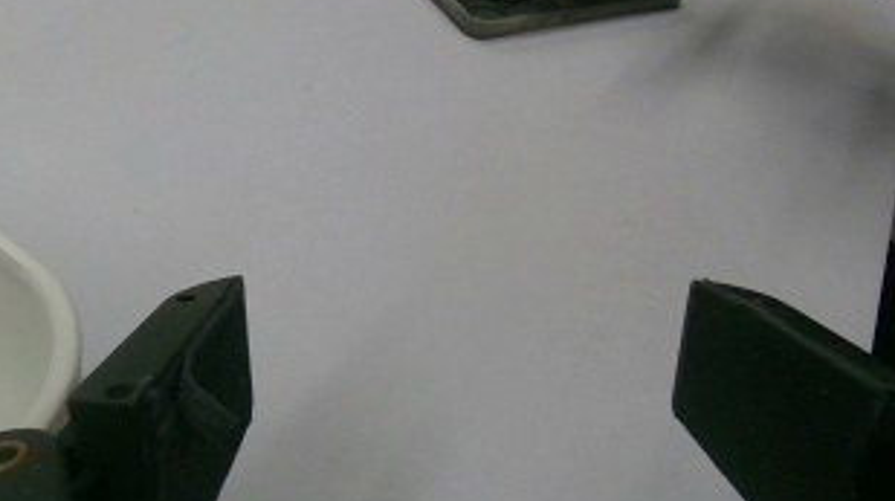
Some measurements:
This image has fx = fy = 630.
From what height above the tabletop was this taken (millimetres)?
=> It's 171 mm up.
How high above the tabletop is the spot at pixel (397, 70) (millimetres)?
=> Its height is 0 mm.
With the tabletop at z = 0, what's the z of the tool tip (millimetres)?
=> The tips are 82 mm up.
